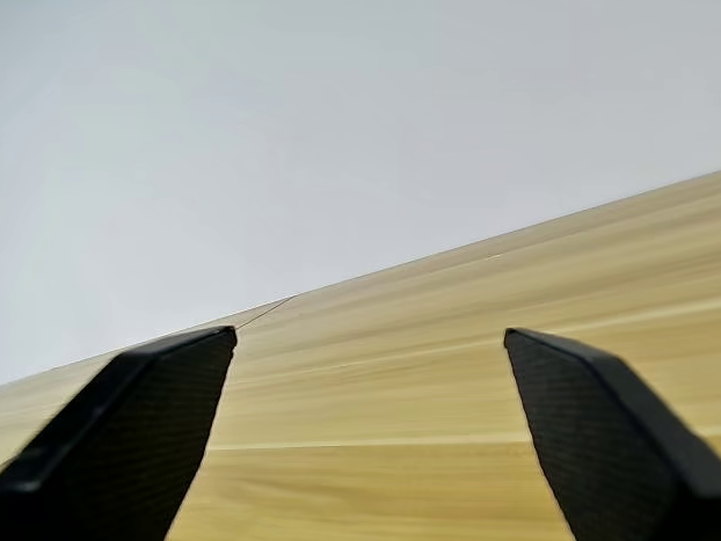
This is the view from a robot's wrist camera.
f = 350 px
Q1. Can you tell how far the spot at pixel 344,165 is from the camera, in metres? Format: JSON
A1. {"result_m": 0.604}

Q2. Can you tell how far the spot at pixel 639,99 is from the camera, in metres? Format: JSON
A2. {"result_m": 0.455}

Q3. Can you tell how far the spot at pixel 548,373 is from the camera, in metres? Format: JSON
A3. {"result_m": 0.073}

